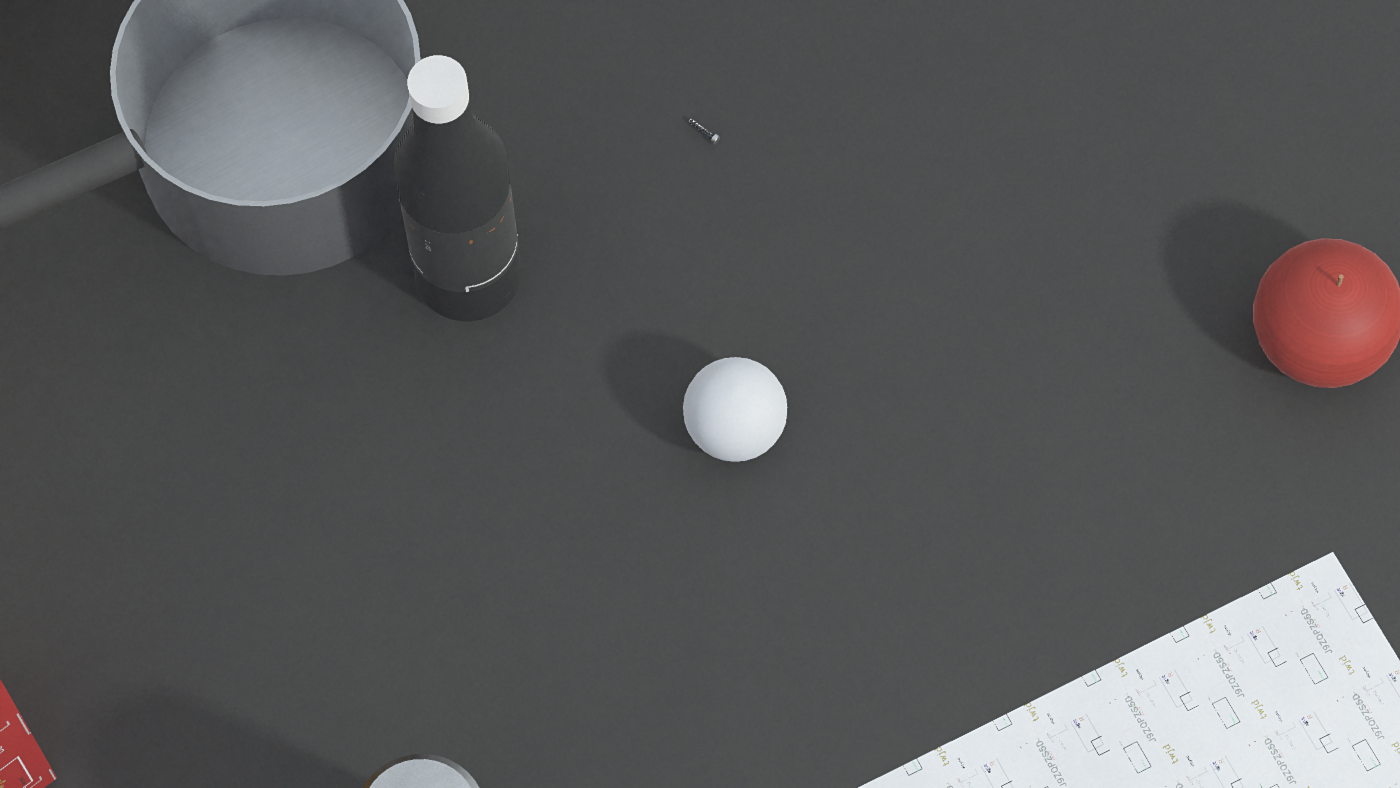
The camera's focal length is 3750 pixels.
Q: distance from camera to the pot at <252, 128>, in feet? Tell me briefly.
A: It's 7.0 ft away.
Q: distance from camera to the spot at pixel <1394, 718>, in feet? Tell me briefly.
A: It's 6.6 ft away.
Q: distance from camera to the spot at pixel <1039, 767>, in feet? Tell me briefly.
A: It's 6.5 ft away.
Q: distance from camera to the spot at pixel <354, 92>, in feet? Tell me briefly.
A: It's 7.0 ft away.
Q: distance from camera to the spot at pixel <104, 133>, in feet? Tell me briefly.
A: It's 7.0 ft away.
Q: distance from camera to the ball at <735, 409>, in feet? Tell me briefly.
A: It's 6.6 ft away.
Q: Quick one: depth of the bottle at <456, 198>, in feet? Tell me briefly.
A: Estimated at 6.4 ft.
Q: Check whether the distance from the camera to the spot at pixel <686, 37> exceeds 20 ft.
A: no
